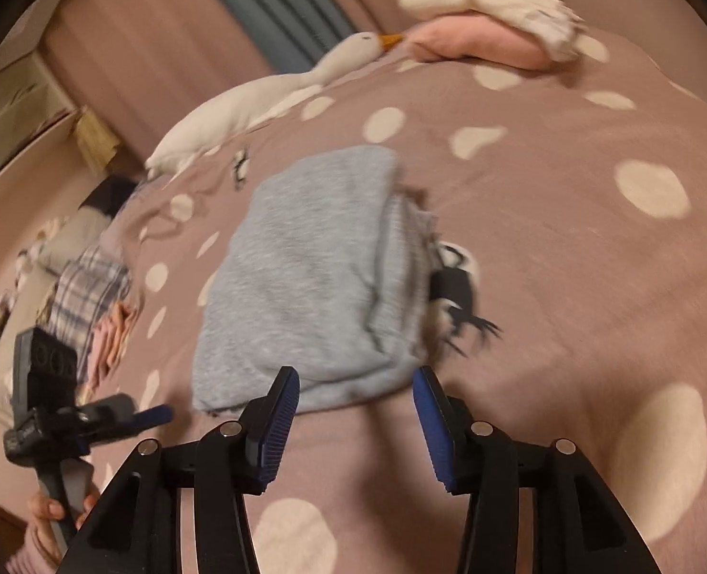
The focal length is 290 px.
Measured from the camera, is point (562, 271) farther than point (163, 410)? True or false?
false

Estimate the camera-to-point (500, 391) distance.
12.1 centimetres

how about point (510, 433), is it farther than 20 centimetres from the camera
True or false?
false

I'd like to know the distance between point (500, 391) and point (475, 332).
3.8 centimetres

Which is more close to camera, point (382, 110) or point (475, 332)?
point (475, 332)

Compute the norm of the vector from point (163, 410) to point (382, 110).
48.7 centimetres

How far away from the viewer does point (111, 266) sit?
90.1 centimetres

